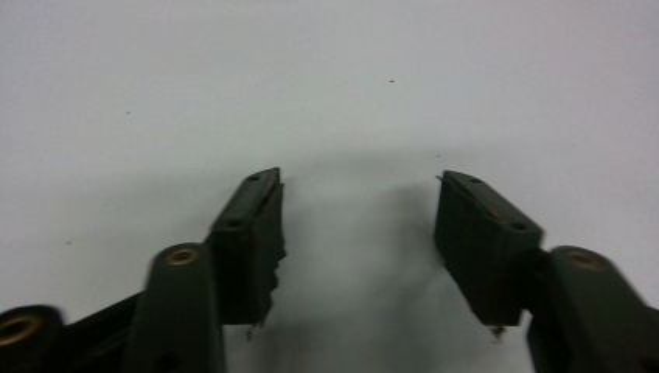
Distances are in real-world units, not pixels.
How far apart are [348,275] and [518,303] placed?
0.159 ft

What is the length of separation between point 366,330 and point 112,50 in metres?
0.16

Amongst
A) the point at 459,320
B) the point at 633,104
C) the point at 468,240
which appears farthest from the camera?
the point at 633,104

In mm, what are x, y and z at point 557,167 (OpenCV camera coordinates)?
(85, -7, 124)

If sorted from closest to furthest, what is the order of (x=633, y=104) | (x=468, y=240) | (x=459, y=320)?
1. (x=468, y=240)
2. (x=459, y=320)
3. (x=633, y=104)

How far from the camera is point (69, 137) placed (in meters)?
0.13

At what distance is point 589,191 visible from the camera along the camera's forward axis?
0.393 ft

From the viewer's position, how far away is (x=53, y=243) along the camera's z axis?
0.11 meters

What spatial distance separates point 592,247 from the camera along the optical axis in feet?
0.36

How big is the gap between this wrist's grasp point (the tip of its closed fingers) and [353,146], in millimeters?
26

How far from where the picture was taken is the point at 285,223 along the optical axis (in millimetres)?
114

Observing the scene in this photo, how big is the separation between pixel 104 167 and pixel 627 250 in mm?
182

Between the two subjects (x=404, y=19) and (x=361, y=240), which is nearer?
(x=361, y=240)

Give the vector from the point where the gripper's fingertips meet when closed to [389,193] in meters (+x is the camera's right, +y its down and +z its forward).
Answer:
(0.011, -0.005, 0.005)

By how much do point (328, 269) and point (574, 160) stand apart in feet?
0.33

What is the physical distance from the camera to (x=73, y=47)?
0.490ft

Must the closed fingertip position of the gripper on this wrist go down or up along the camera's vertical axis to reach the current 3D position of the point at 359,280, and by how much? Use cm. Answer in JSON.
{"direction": "down", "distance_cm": 2.2}

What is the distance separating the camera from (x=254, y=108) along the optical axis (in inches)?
5.32

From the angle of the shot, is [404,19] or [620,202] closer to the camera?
[620,202]

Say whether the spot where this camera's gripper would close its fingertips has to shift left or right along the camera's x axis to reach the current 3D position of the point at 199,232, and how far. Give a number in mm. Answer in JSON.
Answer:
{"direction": "left", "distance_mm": 53}

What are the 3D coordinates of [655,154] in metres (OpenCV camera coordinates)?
(0.124, -0.012, 0.127)

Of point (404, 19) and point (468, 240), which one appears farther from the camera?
point (404, 19)

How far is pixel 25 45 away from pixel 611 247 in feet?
0.81

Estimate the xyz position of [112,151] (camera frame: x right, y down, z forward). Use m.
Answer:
(-0.081, -0.013, 0.125)

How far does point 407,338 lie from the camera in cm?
10.0

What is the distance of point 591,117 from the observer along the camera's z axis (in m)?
0.14

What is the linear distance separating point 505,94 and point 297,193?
9.7 centimetres
